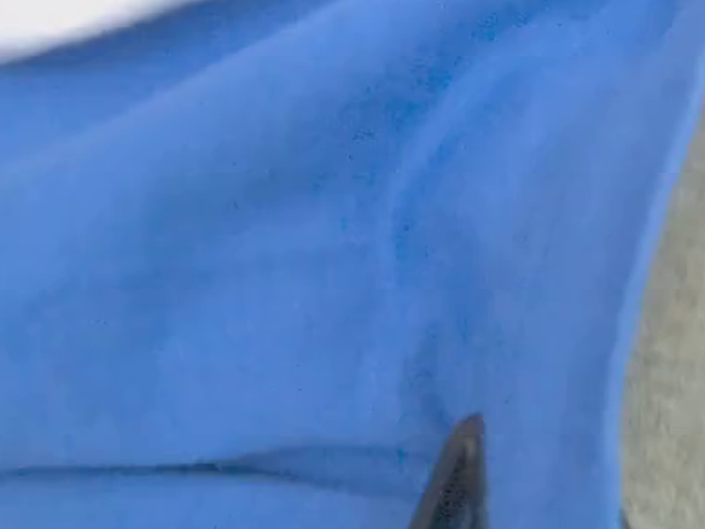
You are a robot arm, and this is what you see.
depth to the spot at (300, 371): 0.13 m
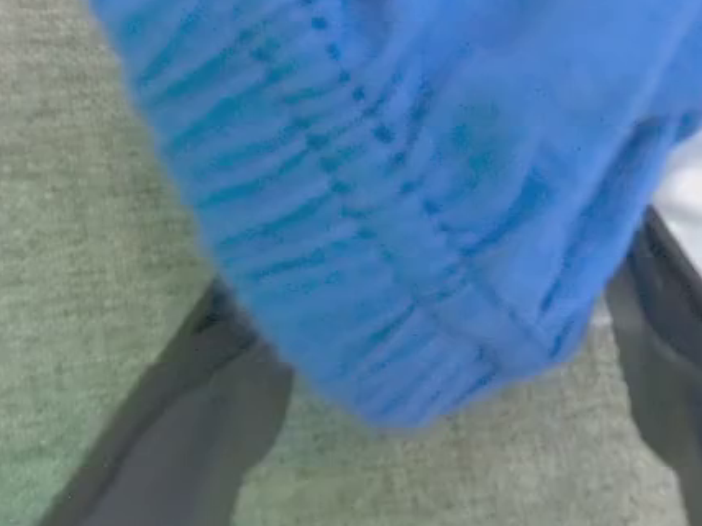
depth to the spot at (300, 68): 0.09 m
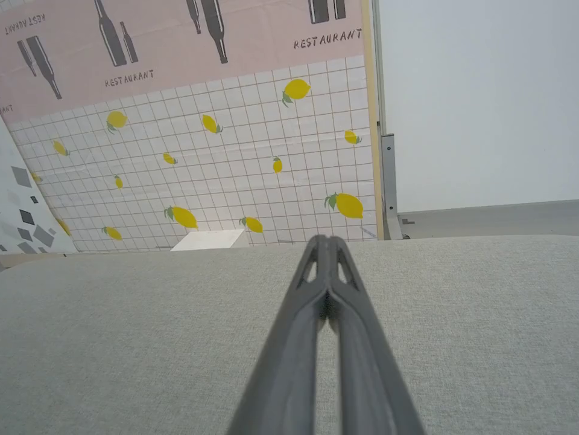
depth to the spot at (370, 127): 0.79 m
